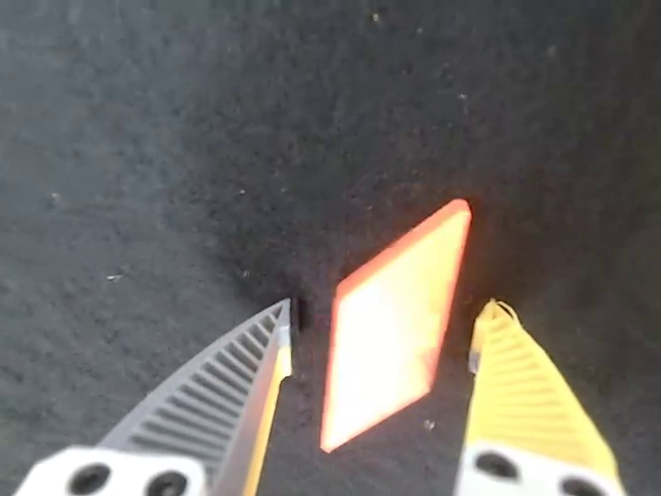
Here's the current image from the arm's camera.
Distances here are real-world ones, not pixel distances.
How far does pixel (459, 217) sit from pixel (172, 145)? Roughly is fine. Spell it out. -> Six centimetres
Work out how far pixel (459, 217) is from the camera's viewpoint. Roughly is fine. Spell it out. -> Ten centimetres
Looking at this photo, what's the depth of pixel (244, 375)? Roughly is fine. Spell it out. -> Ten centimetres
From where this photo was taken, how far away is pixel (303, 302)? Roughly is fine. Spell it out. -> Twelve centimetres
